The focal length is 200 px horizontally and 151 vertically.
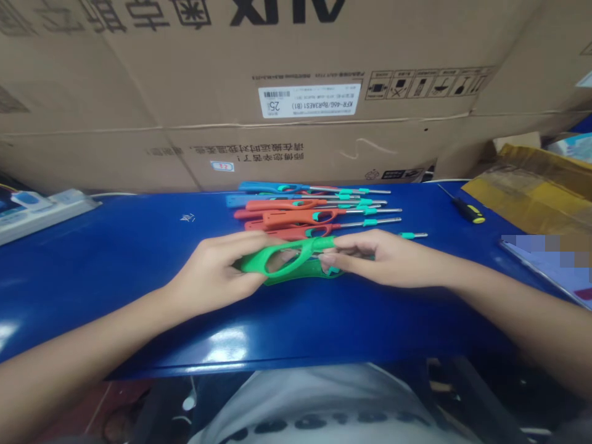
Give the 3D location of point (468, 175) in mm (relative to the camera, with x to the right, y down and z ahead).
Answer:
(408, -145, 467)

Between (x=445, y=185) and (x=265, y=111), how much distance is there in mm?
428

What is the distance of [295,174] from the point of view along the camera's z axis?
0.43m

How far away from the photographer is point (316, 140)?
13.92 inches

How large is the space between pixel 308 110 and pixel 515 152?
0.36 metres

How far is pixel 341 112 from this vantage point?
0.31 m

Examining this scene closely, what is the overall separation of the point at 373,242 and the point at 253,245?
0.12 m

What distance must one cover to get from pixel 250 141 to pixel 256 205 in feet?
0.49

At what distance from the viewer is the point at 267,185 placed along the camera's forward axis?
41.5 cm

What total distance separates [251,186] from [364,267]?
1.043 ft

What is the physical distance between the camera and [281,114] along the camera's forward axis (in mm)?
307

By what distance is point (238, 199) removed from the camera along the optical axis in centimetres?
39.3

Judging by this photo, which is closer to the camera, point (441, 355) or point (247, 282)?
point (247, 282)

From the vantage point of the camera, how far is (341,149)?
37.3cm

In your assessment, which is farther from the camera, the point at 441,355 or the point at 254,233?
the point at 441,355

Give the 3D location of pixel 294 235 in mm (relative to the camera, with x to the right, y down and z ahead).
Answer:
(-3, 31, 327)

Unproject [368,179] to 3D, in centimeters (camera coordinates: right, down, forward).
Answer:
(16.5, -12.8, 45.3)

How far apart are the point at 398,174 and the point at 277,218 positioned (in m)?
0.31

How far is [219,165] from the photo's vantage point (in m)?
0.40

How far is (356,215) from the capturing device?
0.38 metres
